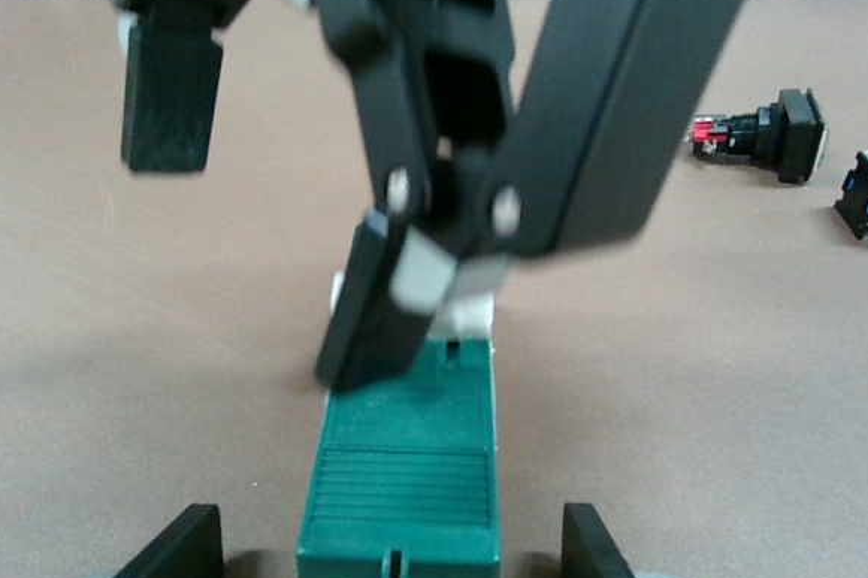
Lateral shift needed to align the end effector with the load switch? Answer: Right: 0.4 centimetres
Please tell me the depth of the load switch as seen from the camera. Answer: 13.0 centimetres
wrist camera vertical offset from the gripper axis to the load switch Answer: Up: 2.8 centimetres
